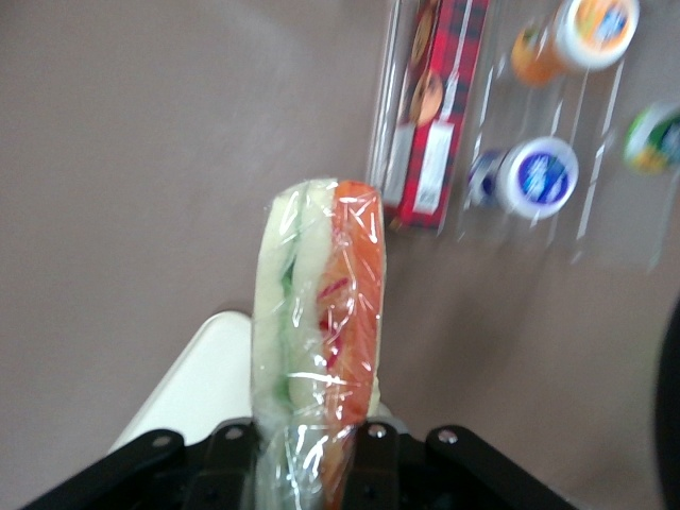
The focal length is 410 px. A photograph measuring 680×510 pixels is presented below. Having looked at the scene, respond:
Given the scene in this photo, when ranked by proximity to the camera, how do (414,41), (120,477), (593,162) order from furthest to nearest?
1. (593,162)
2. (414,41)
3. (120,477)

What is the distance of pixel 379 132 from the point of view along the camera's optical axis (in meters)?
0.450

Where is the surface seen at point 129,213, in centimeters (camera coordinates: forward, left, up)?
(44.6, 23.6, 4.7)

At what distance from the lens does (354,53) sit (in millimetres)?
436

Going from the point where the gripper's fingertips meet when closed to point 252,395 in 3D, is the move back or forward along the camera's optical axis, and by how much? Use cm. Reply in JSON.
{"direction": "back", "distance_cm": 1.9}

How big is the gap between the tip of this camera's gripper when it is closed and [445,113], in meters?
0.275

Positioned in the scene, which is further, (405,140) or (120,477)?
(405,140)

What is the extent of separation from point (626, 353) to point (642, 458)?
0.163 metres

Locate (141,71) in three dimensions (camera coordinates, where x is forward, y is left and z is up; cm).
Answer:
(42.2, 21.1, 19.1)

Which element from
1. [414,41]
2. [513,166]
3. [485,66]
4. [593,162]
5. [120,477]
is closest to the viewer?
[120,477]

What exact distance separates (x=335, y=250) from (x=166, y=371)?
41.3 centimetres

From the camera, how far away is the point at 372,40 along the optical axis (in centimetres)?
43.5

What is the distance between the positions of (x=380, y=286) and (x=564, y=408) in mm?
509

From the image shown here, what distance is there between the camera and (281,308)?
0.147 meters

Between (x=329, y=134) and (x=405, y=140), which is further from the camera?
(x=329, y=134)

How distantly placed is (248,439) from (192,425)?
1.463 ft

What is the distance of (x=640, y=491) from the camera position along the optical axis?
22.51 inches

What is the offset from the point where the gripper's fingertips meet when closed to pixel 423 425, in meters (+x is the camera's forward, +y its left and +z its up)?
(0.369, -0.111, -0.165)

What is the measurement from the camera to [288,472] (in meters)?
0.119

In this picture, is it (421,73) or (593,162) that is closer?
(421,73)

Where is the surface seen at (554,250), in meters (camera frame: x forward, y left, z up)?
(0.495, -0.255, 0.007)

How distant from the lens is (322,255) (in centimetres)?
15.1

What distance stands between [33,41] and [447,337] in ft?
1.805

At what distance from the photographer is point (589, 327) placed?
0.519 m

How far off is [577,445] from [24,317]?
27.86 inches

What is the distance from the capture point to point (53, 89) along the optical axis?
1.371ft

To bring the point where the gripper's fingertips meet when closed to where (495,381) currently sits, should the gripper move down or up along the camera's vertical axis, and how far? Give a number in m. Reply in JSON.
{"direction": "down", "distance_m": 0.109}
